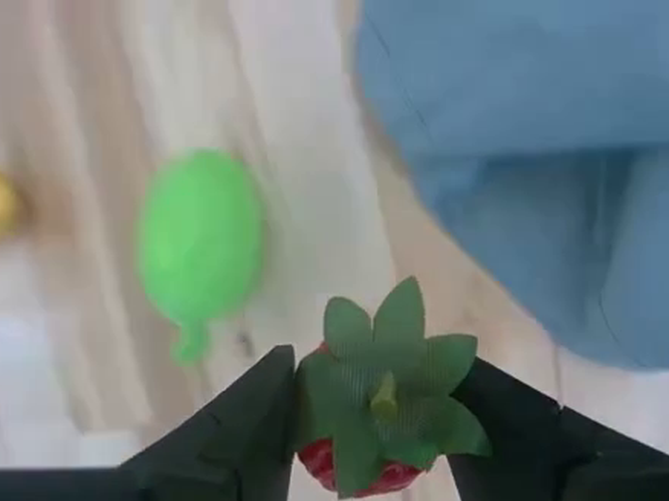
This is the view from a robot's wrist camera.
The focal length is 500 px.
gripper to the green fruit @ (199, 239): go left or go right? Tell me briefly. left
how far to the green leaf @ (349, 333) from the fingertips
Tell me briefly. About 0.8 inches.
Guess how far the strawberry @ (382, 417) is from the lens. Tell me briefly. Around 3.3 inches.
Determine whether the grey cloth @ (593, 119) is positioned to the right of the gripper in the frame. yes
How far should the end effector advance along its axis to be level with the green fruit @ (199, 239)? Tell me briefly. 3.1 inches along the approach axis.
Advance the TCP 1.1 inches along its approach direction: would it remain short of the grey cloth @ (593, 119)? yes
